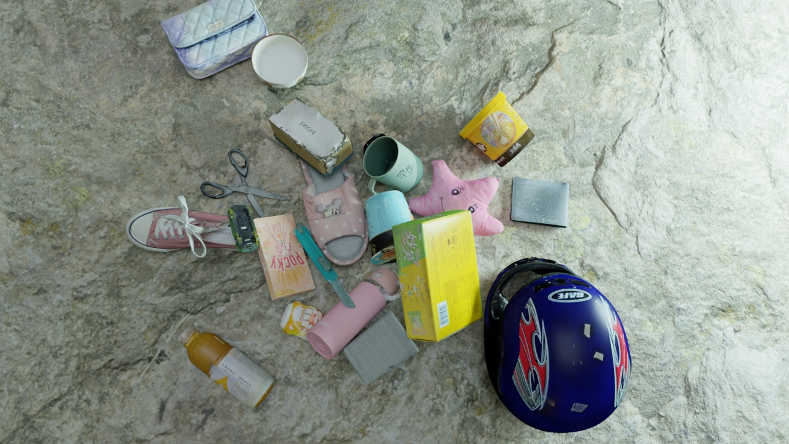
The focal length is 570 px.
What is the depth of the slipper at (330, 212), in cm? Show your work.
Opposite edges: (300, 160), (353, 263)
Real span across the line of sight: about 22.8 cm
Span in the image = sqrt((353 - 300)^2 + (263 - 160)^2) = 116 px
Depth = focal length * real span / span in the image = 570 * 22.8 / 116 = 112.0 cm
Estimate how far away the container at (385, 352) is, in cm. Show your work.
Opposite edges: (353, 367), (405, 331)
Real span across the line of sight: about 11.7 cm
Span in the image = sqrt((405 - 353)^2 + (367 - 331)^2) = 63 px
Depth = focal length * real span / span in the image = 570 * 11.7 / 63 = 105.9 cm
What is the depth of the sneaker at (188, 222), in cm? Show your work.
Opposite edges: (126, 229), (235, 243)
Real span across the line of sight: about 20.7 cm
Span in the image = sqrt((235 - 126)^2 + (243 - 229)^2) = 110 px
Depth = focal length * real span / span in the image = 570 * 20.7 / 110 = 107.3 cm
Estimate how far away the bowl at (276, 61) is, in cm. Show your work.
Opposite edges: (251, 61), (308, 61)
Real span across the line of sight: about 11.7 cm
Span in the image = 308 - 251 = 57 px
Depth = focal length * real span / span in the image = 570 * 11.7 / 57 = 117.0 cm
